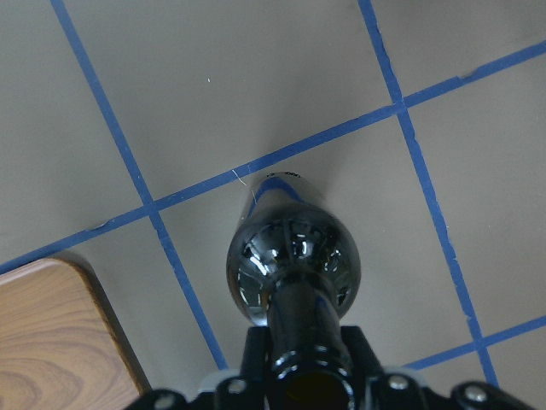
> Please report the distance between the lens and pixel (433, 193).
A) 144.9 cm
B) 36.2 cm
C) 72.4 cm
B) 36.2 cm
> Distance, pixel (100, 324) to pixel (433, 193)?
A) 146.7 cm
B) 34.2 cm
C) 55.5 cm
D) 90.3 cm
B) 34.2 cm
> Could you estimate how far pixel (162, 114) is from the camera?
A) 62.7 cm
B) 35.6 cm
B) 35.6 cm
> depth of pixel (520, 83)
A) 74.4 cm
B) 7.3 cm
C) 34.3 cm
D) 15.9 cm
C) 34.3 cm
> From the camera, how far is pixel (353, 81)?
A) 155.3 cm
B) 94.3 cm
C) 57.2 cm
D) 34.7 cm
D) 34.7 cm
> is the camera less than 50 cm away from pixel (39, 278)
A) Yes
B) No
A) Yes
